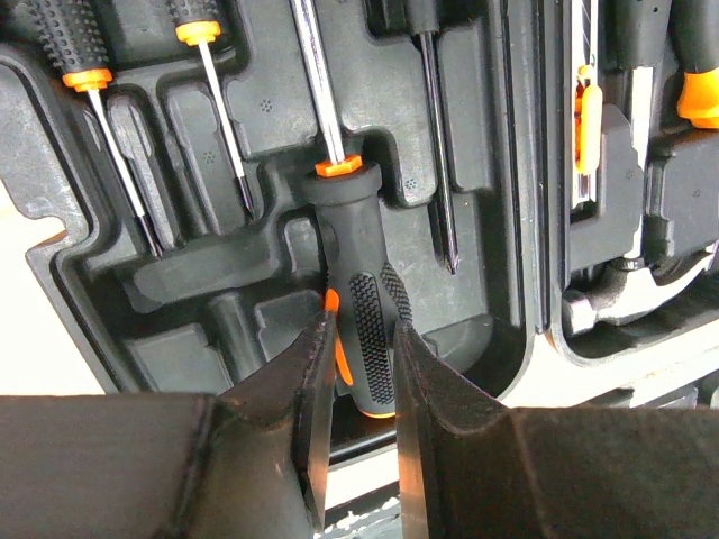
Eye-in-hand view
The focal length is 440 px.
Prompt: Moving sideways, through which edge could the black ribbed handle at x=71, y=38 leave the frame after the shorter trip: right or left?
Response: left

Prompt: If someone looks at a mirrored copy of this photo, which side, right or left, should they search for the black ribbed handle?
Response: right

